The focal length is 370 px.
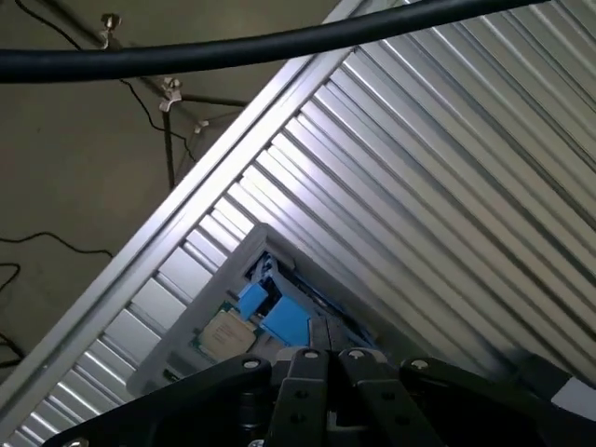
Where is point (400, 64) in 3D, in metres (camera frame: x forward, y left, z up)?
(0.340, -0.096, 0.152)

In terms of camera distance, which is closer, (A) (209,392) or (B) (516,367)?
(A) (209,392)

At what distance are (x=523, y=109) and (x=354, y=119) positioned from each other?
0.538ft

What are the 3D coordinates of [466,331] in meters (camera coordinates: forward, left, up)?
(0.362, -0.168, -0.103)

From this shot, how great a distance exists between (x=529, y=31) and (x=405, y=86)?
0.423ft

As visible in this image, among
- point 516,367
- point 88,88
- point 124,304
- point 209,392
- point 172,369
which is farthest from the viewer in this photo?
point 88,88

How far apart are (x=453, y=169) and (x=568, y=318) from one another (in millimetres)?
194

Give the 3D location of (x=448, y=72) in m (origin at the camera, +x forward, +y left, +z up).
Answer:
(0.342, -0.142, 0.146)

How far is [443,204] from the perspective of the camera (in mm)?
351

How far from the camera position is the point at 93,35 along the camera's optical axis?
1.585 feet

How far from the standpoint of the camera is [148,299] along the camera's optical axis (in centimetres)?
34.4

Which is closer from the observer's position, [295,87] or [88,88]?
[295,87]

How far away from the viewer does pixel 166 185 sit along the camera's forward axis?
3.781 ft

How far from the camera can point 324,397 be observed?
84 millimetres

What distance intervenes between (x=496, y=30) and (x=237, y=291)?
34.5 cm

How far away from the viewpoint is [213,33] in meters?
1.164

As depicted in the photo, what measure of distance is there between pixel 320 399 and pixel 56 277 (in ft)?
4.379

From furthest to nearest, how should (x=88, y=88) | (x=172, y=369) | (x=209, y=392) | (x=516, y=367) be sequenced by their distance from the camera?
(x=88, y=88)
(x=516, y=367)
(x=172, y=369)
(x=209, y=392)

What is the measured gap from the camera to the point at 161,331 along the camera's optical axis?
1.141ft

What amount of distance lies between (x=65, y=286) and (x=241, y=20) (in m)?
1.020

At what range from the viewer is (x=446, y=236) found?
35.4 centimetres

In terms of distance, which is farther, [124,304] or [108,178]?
[108,178]

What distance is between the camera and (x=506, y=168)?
1.150 ft
